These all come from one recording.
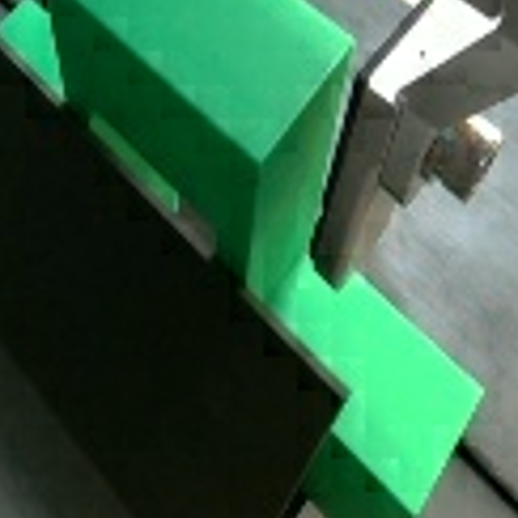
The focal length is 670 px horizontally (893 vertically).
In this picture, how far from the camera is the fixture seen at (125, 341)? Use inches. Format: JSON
{"answer_in": 6}
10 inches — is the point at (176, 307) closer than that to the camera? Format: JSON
{"answer": true}
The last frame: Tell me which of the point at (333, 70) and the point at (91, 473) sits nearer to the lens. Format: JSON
{"answer": "point at (333, 70)"}
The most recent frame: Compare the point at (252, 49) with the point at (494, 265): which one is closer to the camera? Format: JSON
{"answer": "point at (252, 49)"}
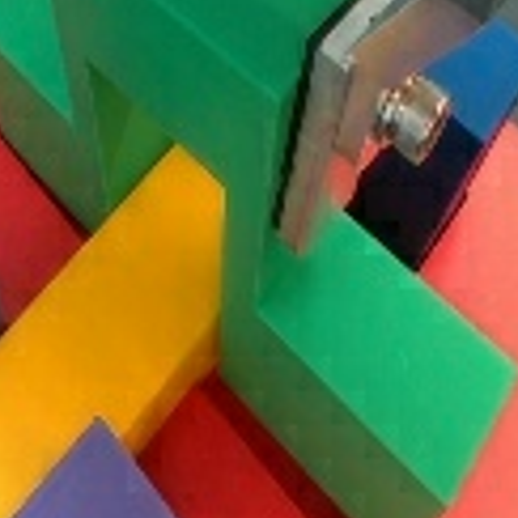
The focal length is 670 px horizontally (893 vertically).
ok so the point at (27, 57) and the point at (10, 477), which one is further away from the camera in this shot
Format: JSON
{"answer": "point at (27, 57)"}
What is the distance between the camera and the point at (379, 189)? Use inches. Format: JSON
{"answer_in": 8}
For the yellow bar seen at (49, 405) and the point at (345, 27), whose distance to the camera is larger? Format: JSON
{"answer": "yellow bar seen at (49, 405)"}
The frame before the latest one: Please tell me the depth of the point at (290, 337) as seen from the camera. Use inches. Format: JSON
{"answer_in": 6}
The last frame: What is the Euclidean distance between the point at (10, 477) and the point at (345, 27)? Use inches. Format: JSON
{"answer_in": 4}
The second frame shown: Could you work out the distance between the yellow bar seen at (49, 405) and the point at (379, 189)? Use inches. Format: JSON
{"answer_in": 4}
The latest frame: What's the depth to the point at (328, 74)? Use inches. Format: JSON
{"answer_in": 4}
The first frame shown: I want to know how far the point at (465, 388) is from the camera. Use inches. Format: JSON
{"answer_in": 7}
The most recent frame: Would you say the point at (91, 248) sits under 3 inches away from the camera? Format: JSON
{"answer": false}
